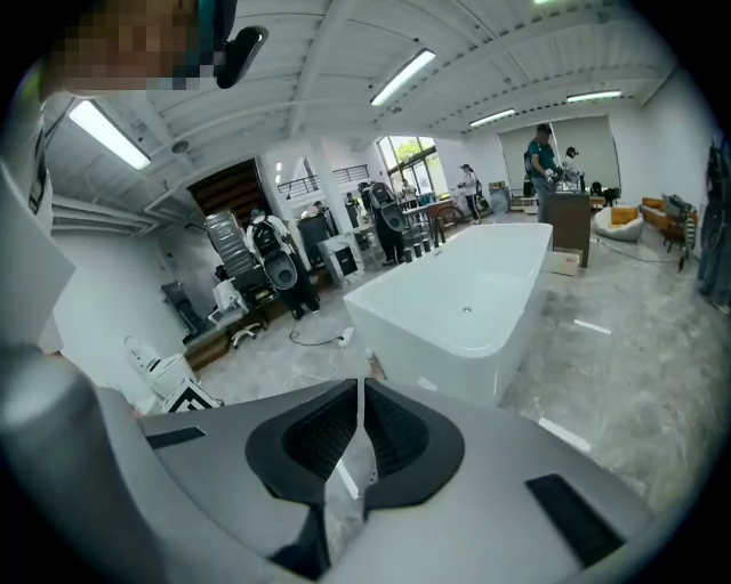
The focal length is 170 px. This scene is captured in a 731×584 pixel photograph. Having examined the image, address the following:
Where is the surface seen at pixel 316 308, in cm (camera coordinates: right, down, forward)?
(-66.9, 19.5, 241.7)

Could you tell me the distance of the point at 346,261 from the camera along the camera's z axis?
2759 mm

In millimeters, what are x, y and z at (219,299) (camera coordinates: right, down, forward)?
(-2219, 70, 2235)

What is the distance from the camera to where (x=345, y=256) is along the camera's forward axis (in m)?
2.730

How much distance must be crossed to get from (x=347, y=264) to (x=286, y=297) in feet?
3.589

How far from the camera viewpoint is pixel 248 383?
4.544 feet

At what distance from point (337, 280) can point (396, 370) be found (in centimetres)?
223.1

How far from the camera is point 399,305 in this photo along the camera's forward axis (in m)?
1.022

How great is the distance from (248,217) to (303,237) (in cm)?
141.9

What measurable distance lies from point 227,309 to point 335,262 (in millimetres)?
1838

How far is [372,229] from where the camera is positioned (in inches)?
112.07

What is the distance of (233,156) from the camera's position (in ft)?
6.241

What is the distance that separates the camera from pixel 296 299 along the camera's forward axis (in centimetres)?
229.3

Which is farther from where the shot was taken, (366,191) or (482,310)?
(366,191)

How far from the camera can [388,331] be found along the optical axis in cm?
65.5

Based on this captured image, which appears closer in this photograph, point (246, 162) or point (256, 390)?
point (256, 390)

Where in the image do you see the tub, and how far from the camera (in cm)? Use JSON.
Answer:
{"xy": [468, 303], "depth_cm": 122.7}

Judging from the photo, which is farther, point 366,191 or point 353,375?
point 366,191
